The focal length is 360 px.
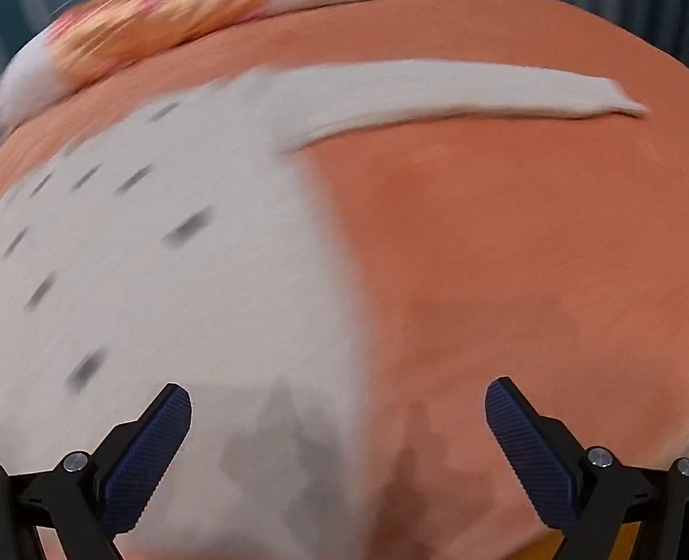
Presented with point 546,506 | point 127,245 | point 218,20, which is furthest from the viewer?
point 218,20

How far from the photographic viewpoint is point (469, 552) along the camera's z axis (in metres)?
0.110

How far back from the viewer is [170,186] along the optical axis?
270mm

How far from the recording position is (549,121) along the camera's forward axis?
0.877 feet

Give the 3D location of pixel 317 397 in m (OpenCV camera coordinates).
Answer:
(-0.011, 0.051, 0.151)

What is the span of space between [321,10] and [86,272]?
2.409 ft

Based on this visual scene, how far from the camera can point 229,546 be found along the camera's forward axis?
4.53 inches

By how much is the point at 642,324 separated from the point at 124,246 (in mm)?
347

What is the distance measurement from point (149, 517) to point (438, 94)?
1.216ft

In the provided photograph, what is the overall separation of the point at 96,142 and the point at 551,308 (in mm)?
534

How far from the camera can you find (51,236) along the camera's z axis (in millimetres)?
273

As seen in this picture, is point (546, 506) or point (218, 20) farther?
point (218, 20)

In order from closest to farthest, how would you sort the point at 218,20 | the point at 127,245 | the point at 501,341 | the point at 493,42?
the point at 501,341 → the point at 127,245 → the point at 493,42 → the point at 218,20

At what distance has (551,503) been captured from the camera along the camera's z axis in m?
0.062

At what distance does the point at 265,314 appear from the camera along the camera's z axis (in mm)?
179

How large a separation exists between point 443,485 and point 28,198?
0.550 meters

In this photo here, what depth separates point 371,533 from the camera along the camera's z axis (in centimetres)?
12.1

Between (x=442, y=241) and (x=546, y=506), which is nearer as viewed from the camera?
(x=546, y=506)

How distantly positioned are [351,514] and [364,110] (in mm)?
293

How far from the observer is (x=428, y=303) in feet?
0.592

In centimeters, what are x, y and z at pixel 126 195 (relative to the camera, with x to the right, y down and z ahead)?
(-19.6, -7.6, 27.9)

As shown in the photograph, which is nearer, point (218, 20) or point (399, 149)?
point (399, 149)

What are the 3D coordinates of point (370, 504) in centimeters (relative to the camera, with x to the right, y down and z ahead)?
(1.1, 9.2, 12.8)
